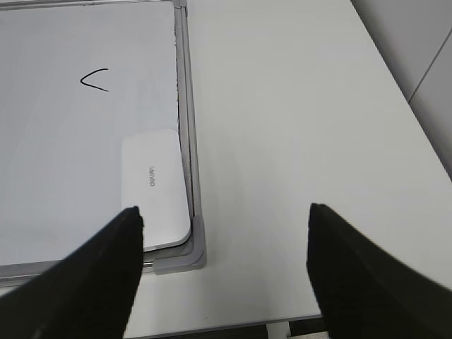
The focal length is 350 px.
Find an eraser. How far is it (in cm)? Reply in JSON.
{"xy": [156, 189], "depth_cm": 34.1}
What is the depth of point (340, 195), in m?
0.366
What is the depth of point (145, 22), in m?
0.531
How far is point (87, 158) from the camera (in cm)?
38.4
